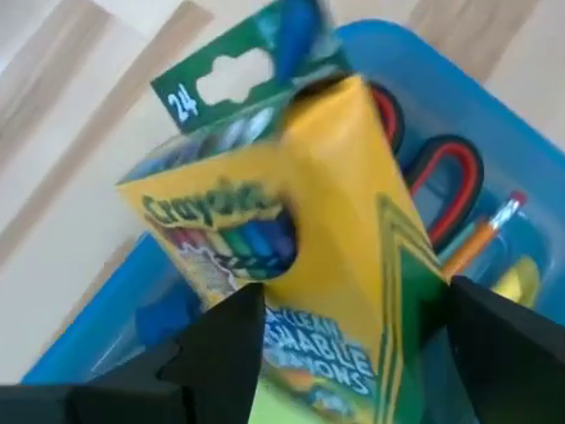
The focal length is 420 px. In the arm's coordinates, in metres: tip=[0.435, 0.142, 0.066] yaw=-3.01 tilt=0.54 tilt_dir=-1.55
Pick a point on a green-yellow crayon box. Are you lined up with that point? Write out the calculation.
Green-yellow crayon box: at (283, 252)
Spot straight below the gripper: (352, 302)
Gap right in the image ~ -0.018 m
Gap up in the image ~ 0.010 m
Image right, in the arm's axes = (cos(yaw), sin(yaw)) = (cos(-3.01), sin(-3.01)) = (-0.991, -0.131)
Image up, in the arm's axes = (-sin(yaw), cos(yaw)) = (0.131, -0.991)
Move = gap right * image right + gap up * image up = -0.018 * (-0.991, -0.131) + 0.010 * (0.131, -0.991) = (0.019, -0.008) m
Goal = tip + move = (0.435, 0.142) + (0.019, -0.008) = (0.454, 0.134) m
Distance to move = sqrt(0.019**2 + (-0.008)**2) = 0.021 m
Lined up (within 0.02 m)? 0.021 >= 0.02, so no
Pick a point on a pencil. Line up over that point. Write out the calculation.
Pencil: at (492, 225)
Spot straight below the gripper: (352, 302)
Gap right in the image ~ 0.068 m
Gap up in the image ~ 0.031 m
Image right, in the arm's axes = (cos(yaw), sin(yaw)) = (cos(-3.01), sin(-3.01)) = (-0.991, -0.131)
Image up, in the arm's axes = (-sin(yaw), cos(yaw)) = (0.131, -0.991)
Move = gap right * image right + gap up * image up = 0.068 * (-0.991, -0.131) + 0.031 * (0.131, -0.991) = (-0.063, -0.040) m
Goal = tip + move = (0.435, 0.142) + (-0.063, -0.040) = (0.372, 0.102) m
Distance to move = sqrt((-0.063)**2 + (-0.040)**2) = 0.075 m
Already lined up (within 0.02 m)? 0.075 >= 0.02, so no
